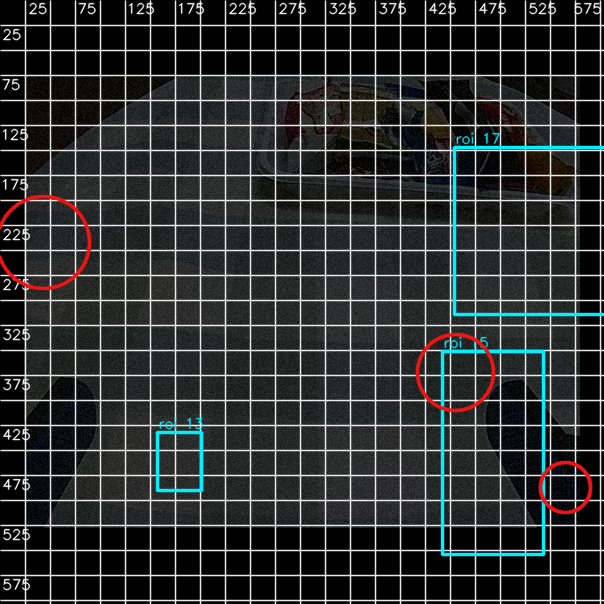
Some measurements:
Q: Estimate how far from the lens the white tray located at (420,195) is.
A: approximately 14.1 inches
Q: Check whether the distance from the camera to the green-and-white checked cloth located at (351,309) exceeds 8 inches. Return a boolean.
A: true
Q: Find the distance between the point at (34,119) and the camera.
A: approximately 56.7 inches
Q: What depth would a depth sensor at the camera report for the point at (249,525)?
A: approximately 7.9 inches
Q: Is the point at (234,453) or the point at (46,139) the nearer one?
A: the point at (234,453)
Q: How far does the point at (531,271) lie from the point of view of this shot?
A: approximately 12.7 inches
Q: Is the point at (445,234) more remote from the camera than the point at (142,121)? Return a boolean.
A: false
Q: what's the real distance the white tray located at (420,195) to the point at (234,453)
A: approximately 9.5 inches
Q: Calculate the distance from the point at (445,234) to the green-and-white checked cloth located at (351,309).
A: approximately 4.3 inches
